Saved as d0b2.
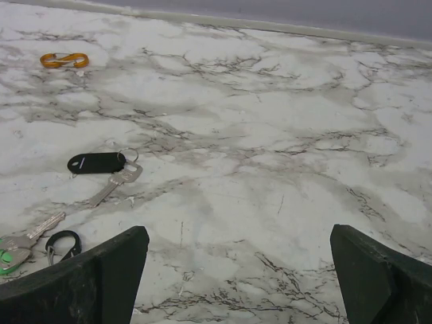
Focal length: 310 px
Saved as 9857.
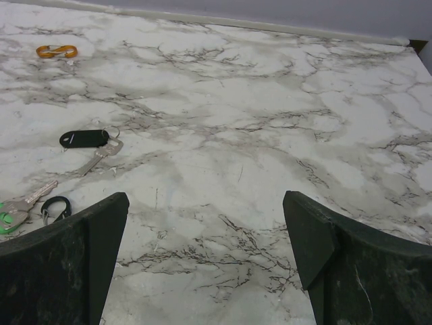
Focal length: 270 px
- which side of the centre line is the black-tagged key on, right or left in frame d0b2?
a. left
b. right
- a
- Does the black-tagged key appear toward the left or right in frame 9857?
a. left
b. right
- a
